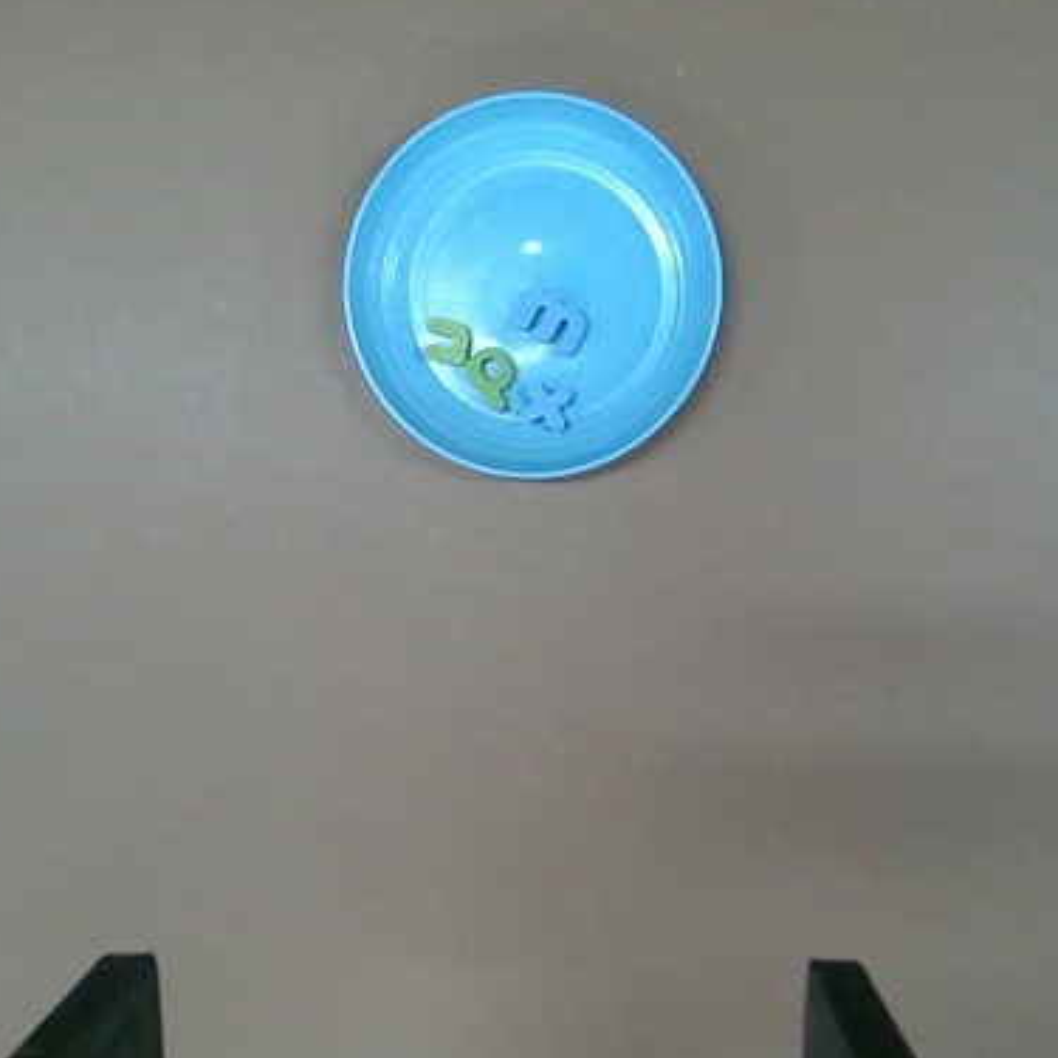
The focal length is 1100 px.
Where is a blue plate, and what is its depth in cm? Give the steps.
Pixel: (531, 249)
Opposite edges: (533, 94), (533, 478)
Apparent size = 478 - 94 = 384 px
Actual size ≈ 19.8 cm
Depth = focal length · actual size / apparent size = 1100 · 19.8 / 384 = 56.7 cm
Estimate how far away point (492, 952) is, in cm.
63.7
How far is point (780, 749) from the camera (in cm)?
62.1
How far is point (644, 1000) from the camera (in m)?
0.639
